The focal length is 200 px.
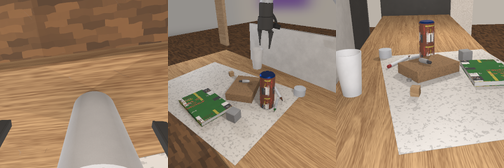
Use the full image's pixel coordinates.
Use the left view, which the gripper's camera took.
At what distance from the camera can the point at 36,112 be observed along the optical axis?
9.10 inches

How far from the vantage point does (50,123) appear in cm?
23.8

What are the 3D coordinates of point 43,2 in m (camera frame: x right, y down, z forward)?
(-0.160, -0.325, 0.790)

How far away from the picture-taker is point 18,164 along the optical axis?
0.267 meters

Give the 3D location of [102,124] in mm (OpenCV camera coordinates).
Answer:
(14, 31, 157)

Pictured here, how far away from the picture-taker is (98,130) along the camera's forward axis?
0.149 metres

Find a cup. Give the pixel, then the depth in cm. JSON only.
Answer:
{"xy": [98, 149], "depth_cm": 13.0}

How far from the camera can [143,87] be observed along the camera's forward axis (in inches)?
8.57

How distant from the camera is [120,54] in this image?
20.5 cm

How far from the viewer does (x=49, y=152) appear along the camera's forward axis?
0.258m

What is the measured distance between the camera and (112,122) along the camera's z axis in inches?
6.49

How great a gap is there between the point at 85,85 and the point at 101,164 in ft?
0.357
